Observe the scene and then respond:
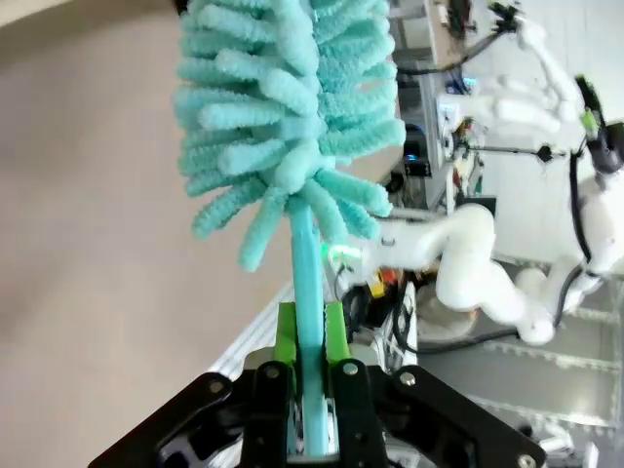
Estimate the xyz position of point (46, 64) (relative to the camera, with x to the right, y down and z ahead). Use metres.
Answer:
(-0.230, -0.151, 0.216)

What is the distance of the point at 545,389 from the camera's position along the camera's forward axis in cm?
232.0

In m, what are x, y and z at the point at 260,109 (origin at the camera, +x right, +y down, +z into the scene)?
(-0.017, -0.041, 0.106)

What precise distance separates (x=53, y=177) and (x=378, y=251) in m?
0.716

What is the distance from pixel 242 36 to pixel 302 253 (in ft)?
0.248

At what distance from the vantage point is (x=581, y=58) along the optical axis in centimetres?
208.7

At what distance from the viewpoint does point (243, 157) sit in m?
0.106

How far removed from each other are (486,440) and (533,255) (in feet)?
13.733

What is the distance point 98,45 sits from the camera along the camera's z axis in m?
0.253

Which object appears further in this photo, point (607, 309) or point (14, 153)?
point (607, 309)

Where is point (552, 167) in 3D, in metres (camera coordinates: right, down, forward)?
(2.300, -0.696, 2.819)

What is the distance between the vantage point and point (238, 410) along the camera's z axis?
99mm

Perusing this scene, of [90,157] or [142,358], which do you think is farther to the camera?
[142,358]

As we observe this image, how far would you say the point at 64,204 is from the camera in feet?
0.854

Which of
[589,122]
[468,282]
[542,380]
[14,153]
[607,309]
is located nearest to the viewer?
[14,153]

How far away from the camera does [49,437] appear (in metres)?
0.247

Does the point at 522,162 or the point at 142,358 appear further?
the point at 522,162

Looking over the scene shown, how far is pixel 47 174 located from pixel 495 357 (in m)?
3.293

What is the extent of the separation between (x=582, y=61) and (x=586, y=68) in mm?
68

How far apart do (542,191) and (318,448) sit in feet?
12.224

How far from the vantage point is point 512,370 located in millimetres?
2570

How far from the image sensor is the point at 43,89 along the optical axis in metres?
0.220

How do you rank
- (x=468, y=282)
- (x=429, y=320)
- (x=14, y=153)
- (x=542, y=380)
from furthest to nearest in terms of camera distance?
(x=542, y=380) → (x=429, y=320) → (x=468, y=282) → (x=14, y=153)
